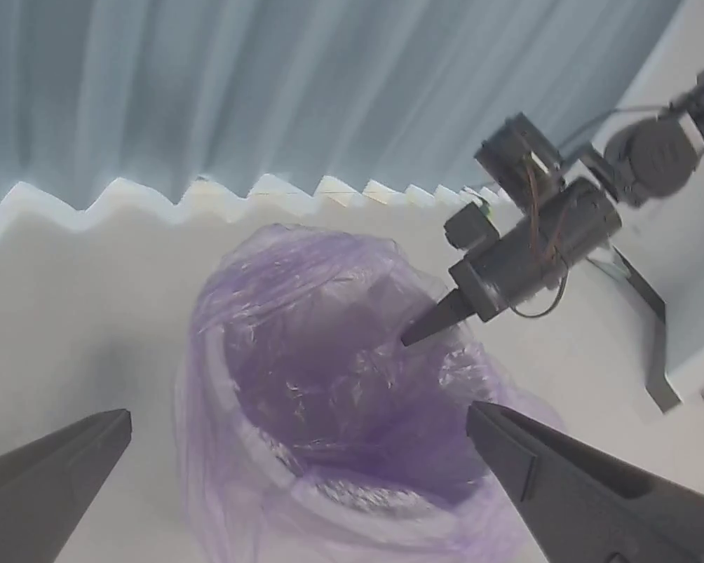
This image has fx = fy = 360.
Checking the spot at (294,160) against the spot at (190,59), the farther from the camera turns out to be the spot at (294,160).
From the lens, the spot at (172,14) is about 44.6 cm away.
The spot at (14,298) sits 42.5 cm from the camera.
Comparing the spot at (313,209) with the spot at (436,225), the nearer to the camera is the spot at (313,209).
